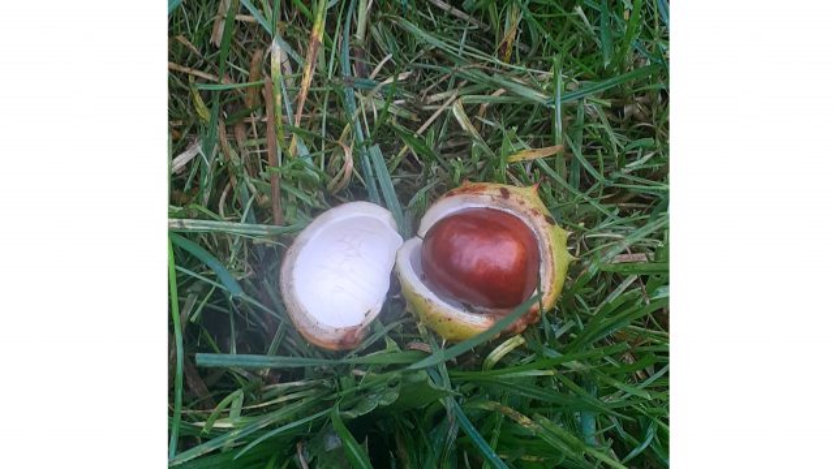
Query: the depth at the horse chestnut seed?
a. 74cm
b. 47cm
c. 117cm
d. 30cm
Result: d.
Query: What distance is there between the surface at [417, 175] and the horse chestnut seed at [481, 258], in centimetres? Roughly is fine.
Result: 4cm.
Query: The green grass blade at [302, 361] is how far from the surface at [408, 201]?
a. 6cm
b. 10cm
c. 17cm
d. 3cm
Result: a.
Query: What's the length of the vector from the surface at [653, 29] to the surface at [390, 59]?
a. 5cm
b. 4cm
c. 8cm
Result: c.
